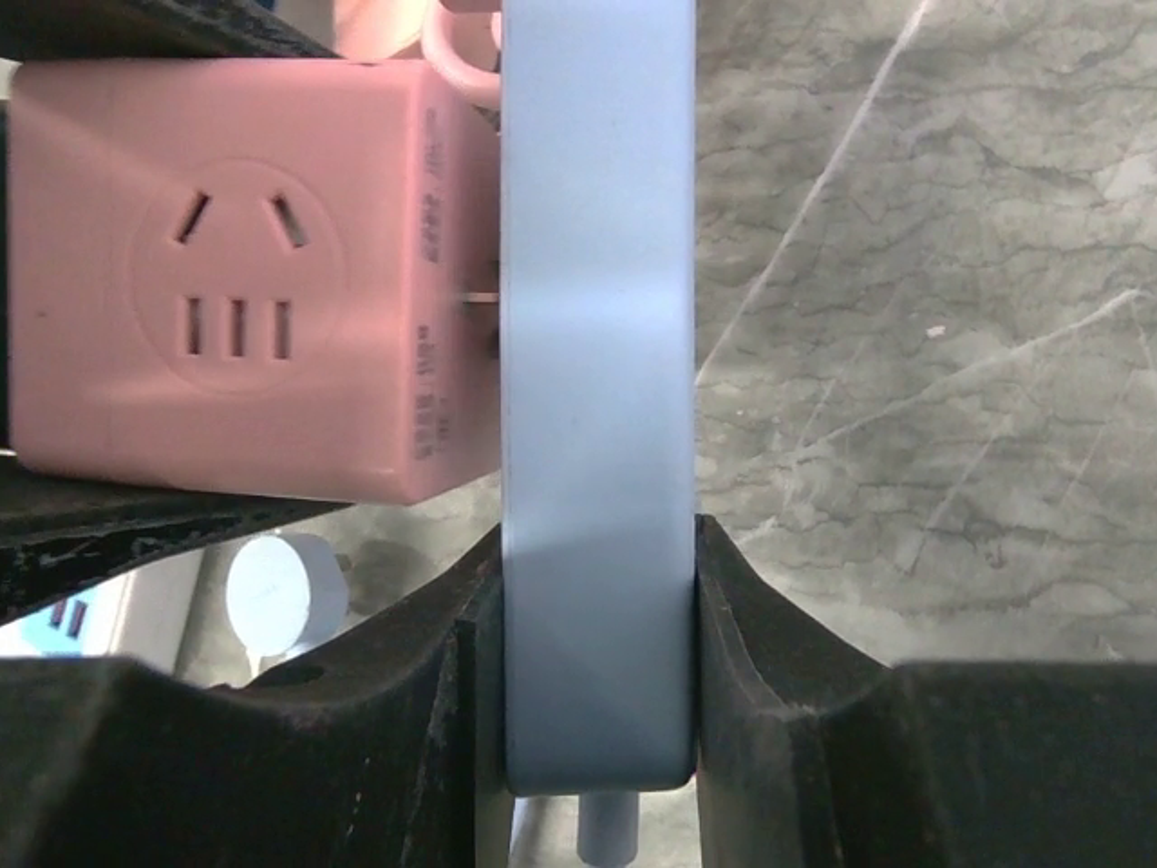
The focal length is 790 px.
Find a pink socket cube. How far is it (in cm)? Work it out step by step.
Position in the image: (253, 290)
Endpoints: (253, 60), (253, 492)
Apparent size = 492 - 60 = 432 px
True size ~ 5.7 cm
Distance from the camera = focal length * true size / apparent size = 790 * 5.7 / 432 = 10.4 cm
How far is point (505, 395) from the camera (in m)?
0.11
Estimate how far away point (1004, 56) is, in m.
0.20
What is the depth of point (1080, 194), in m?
0.20
